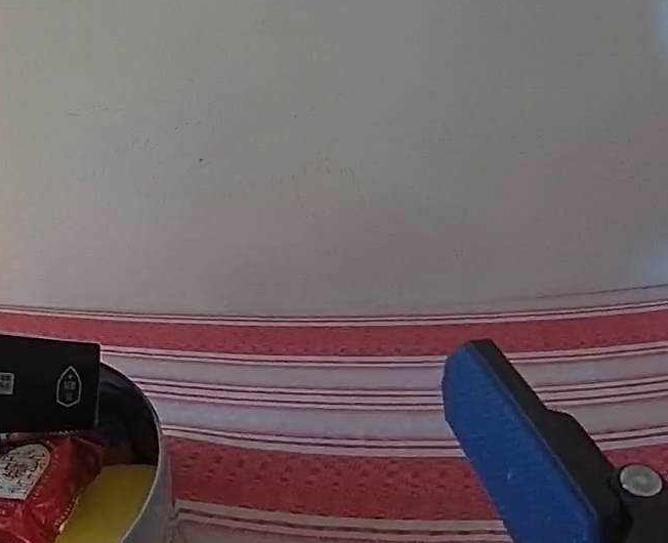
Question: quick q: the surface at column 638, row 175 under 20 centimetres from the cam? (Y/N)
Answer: N

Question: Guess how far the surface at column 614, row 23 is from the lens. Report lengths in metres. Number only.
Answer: 0.44

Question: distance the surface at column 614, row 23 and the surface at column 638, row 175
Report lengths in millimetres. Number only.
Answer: 123

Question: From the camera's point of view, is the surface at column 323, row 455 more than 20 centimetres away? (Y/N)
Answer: Y

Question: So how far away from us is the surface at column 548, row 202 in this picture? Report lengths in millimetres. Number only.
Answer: 499

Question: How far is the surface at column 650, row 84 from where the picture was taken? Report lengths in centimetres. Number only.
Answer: 46

